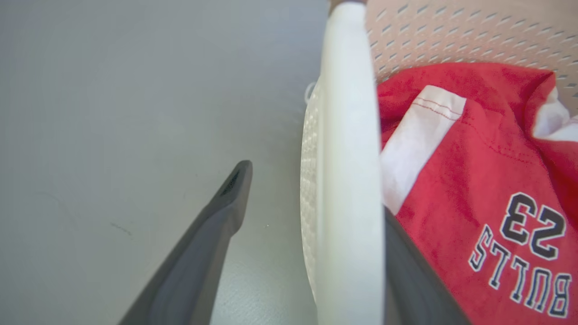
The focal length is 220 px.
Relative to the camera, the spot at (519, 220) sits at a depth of 11.2 centimeters.
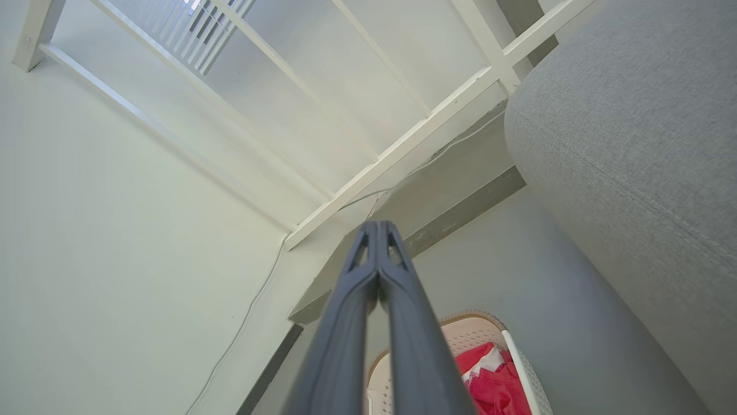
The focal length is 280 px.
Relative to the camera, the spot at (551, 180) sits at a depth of 33.0 centimeters.
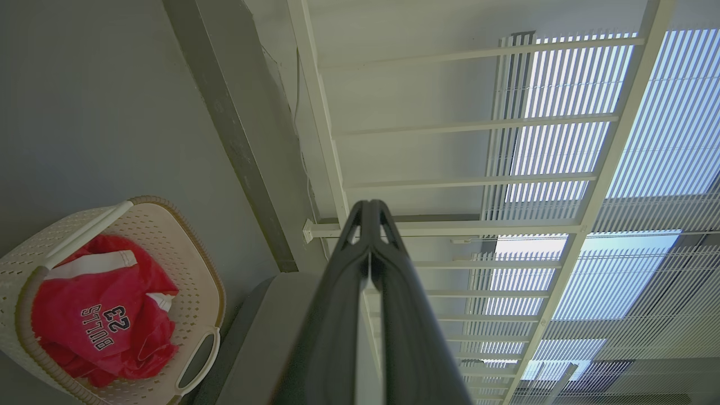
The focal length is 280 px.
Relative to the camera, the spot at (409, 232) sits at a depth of 103.1 centimeters.
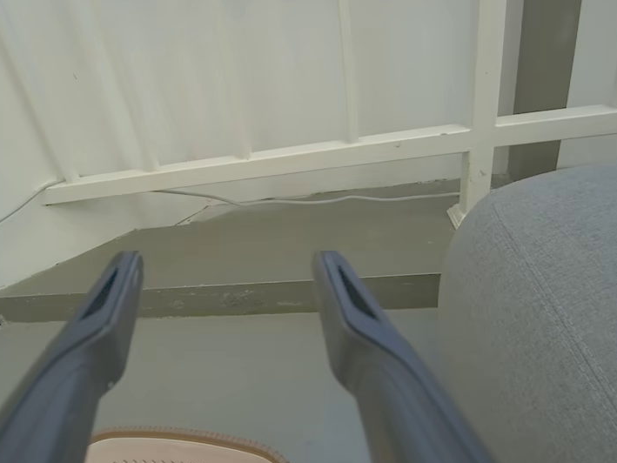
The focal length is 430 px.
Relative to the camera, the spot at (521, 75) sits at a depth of 96.6 centimeters.
